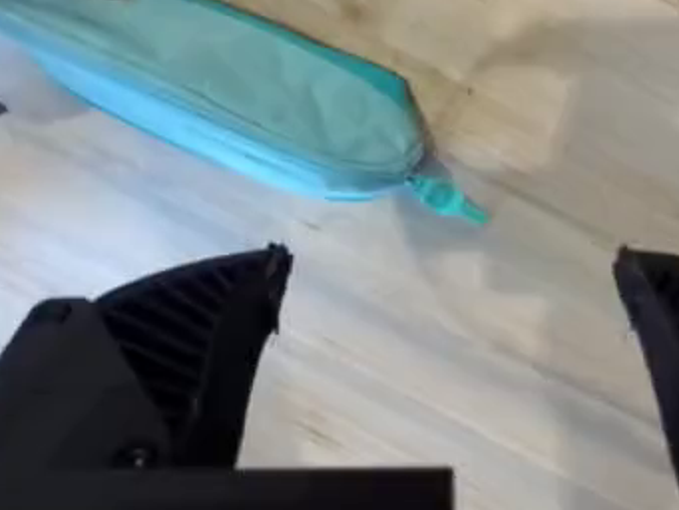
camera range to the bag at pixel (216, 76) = 36.7 centimeters
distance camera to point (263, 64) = 37.3 centimeters
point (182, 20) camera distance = 38.1 centimeters
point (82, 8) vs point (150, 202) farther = point (150, 202)
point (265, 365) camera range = 49.2 centimeters
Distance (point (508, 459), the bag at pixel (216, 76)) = 29.9 centimeters
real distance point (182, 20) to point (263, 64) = 4.9 centimeters
